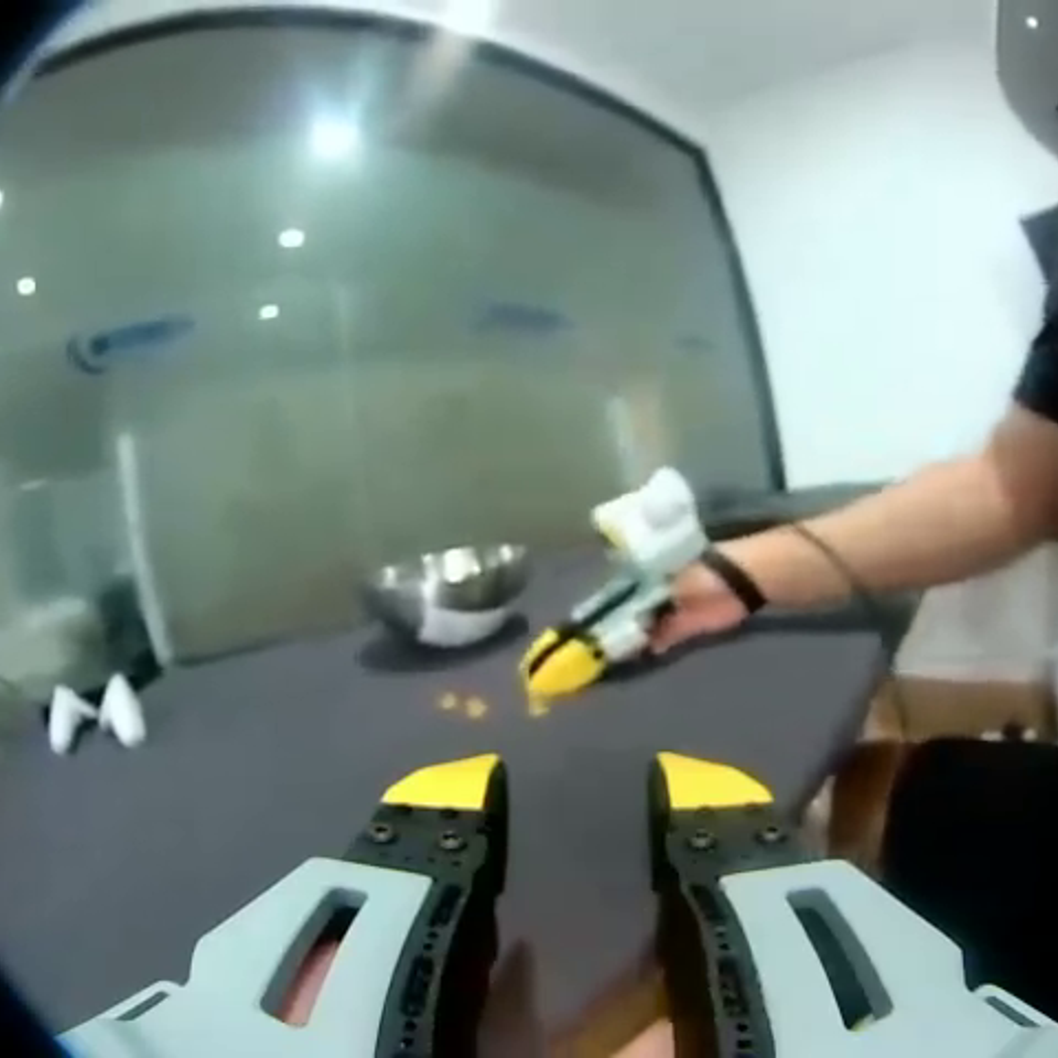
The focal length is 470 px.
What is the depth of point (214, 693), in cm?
40.2
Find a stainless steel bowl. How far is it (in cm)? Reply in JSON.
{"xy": [448, 596], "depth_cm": 43.5}
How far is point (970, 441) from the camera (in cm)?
106.2
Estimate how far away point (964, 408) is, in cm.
105.5
